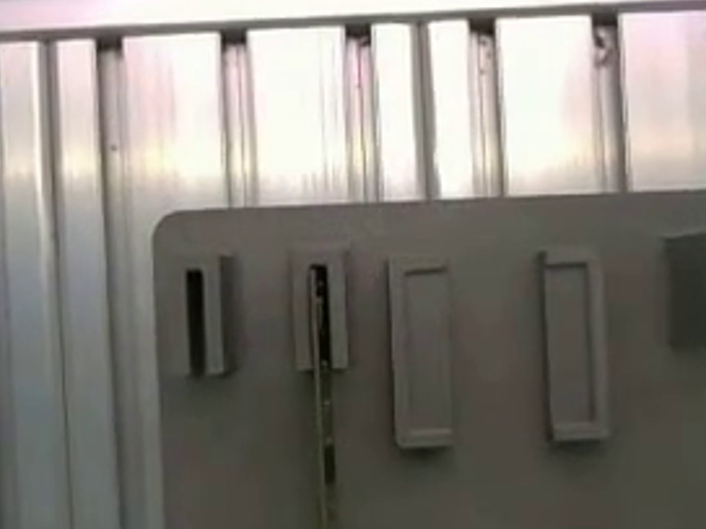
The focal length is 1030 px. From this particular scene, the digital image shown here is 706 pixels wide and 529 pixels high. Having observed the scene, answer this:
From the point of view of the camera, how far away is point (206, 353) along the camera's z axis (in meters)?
0.300

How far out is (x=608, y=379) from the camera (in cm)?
31.7

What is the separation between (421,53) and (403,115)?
0.021m

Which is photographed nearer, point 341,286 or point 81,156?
point 341,286

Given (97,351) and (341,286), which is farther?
(97,351)

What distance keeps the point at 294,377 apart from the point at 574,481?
9.3 cm

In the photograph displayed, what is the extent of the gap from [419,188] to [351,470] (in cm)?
9.1

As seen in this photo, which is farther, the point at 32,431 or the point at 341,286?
the point at 32,431

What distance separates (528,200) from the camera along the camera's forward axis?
0.319 metres

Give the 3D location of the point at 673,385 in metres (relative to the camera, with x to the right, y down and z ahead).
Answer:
(0.100, 0.038, 0.317)

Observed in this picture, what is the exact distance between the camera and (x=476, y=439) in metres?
0.317

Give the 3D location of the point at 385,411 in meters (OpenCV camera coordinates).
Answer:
(0.010, 0.045, 0.318)

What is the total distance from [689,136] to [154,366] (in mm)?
187

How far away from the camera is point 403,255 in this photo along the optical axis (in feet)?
1.039

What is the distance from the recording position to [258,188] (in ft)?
1.083

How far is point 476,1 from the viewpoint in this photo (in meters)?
0.329

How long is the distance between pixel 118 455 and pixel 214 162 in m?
0.099

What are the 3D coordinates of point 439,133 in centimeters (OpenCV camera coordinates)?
(2.8, -4.2, 32.9)

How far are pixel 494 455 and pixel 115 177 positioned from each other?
14.9 centimetres

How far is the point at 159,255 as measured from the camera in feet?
1.051

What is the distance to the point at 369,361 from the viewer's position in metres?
0.318
